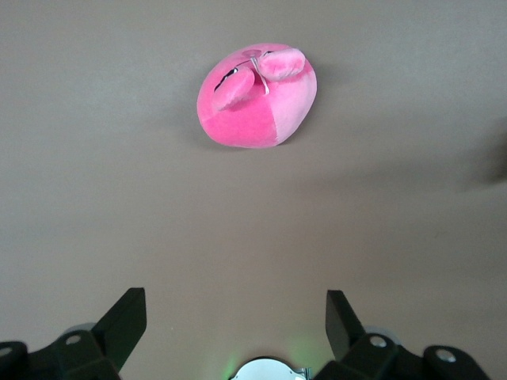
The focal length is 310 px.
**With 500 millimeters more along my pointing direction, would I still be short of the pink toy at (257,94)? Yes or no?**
No.

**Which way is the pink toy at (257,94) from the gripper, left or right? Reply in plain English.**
For alignment with the pink toy at (257,94), the direction of travel is right.

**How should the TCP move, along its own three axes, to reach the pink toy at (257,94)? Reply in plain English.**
The fingertips will meet the pink toy at (257,94) after a gripper-frame move of 12 millimeters right, 163 millimeters up and 222 millimeters forward.

